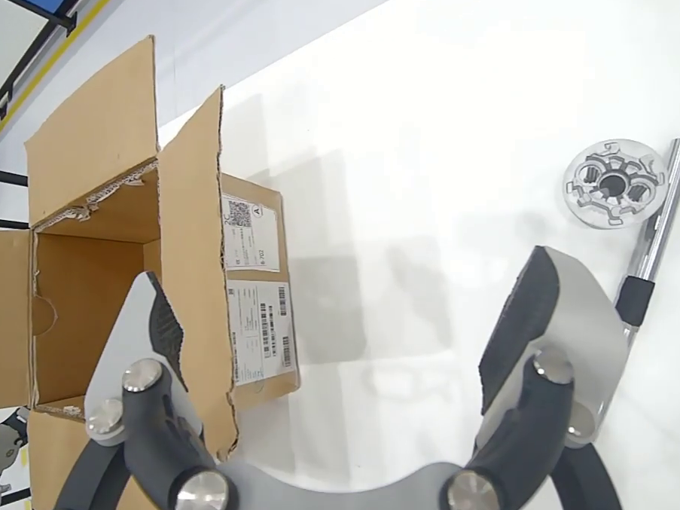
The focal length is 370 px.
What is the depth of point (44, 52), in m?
2.455
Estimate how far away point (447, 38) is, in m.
0.358
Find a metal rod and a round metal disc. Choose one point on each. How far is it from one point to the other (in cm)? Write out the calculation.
Metal rod: at (652, 230), depth ~ 25.7 cm
Round metal disc: at (611, 185), depth ~ 23.2 cm
Difference across the image ~ 5.8 cm
Depth difference = 25.7 - 23.2 = 2.5 cm
Total distance = sqrt(difference across the image**2 + depth difference**2) = sqrt(5.8**2 + 2.5**2) = 6.3 cm
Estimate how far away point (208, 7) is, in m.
1.628
